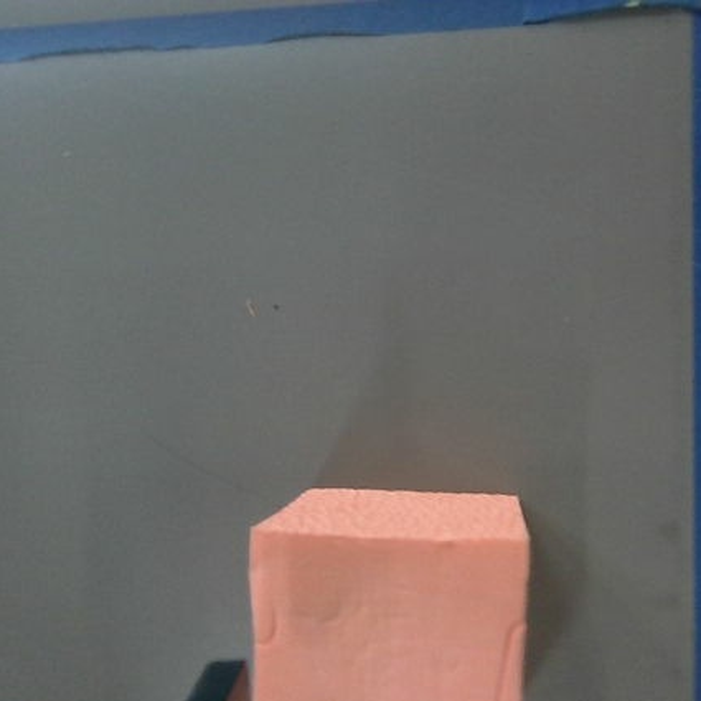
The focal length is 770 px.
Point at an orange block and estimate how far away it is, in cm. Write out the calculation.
Location: (390, 594)
Endpoints: (256, 640), (523, 640)
Size in the image = 523 − 256 = 267 px
Physical size ≈ 5.6 cm
Distance from the camera = focal length × physical size ÷ size in the image = 770 × 5.6 ÷ 267 = 16.1 cm
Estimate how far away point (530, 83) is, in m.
0.209
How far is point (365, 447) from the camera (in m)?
0.216
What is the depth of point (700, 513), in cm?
21.0
